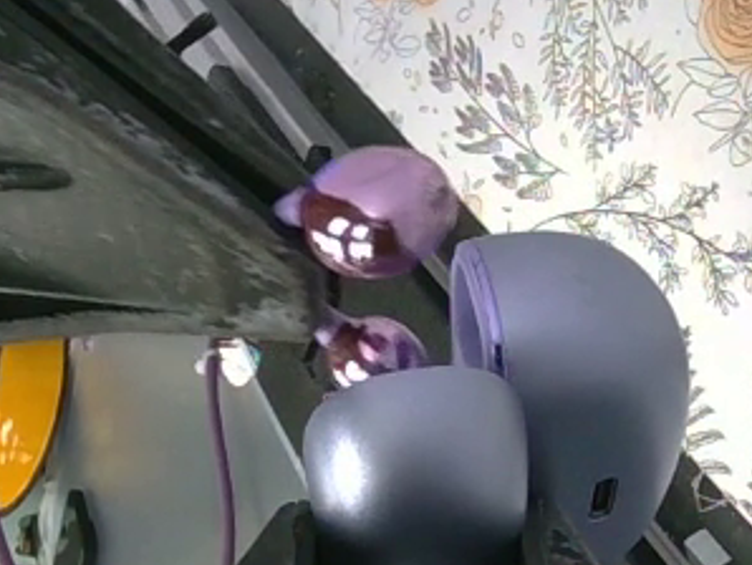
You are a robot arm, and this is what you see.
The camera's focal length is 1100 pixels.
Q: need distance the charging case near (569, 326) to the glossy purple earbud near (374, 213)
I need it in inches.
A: Around 1 inch.
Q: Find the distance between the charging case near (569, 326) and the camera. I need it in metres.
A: 0.13 metres from the camera.
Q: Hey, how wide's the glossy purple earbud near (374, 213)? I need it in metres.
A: 0.02 metres or so.
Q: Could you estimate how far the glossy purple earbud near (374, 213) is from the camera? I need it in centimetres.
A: 13 centimetres from the camera.
